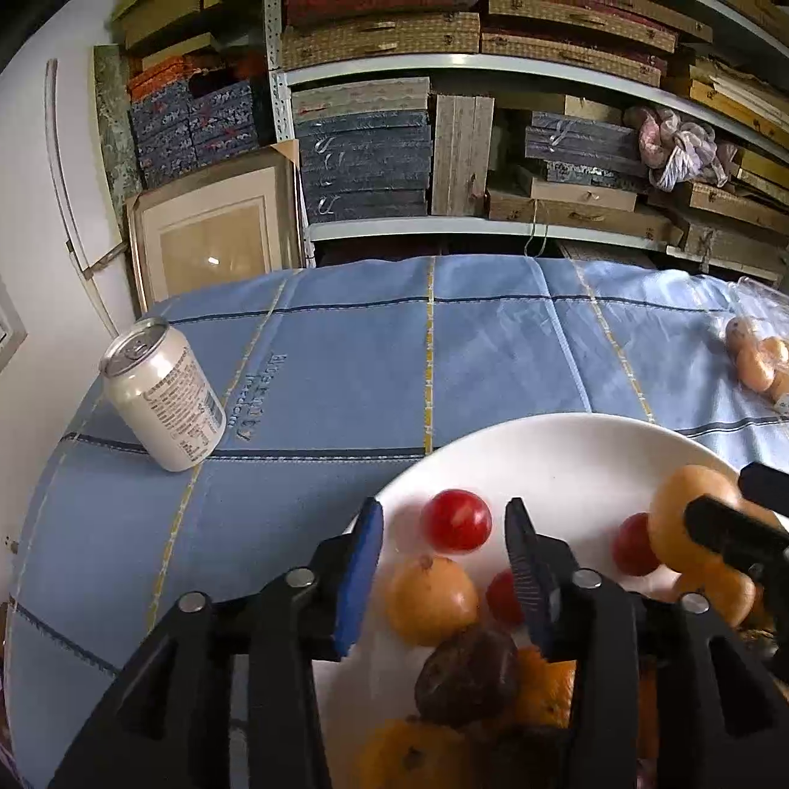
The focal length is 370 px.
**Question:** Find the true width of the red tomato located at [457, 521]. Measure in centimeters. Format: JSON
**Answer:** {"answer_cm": 3.0}

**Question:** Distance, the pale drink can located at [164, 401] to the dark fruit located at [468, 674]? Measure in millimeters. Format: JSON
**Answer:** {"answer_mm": 203}

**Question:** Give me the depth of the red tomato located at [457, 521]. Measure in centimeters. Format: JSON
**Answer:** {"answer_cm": 15.0}

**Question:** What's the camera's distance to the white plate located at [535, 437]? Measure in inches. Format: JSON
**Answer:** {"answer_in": 7.4}

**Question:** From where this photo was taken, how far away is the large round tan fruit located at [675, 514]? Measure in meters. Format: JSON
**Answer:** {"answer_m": 0.126}

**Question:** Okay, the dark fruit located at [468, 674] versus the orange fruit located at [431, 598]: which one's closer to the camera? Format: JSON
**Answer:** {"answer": "dark fruit"}

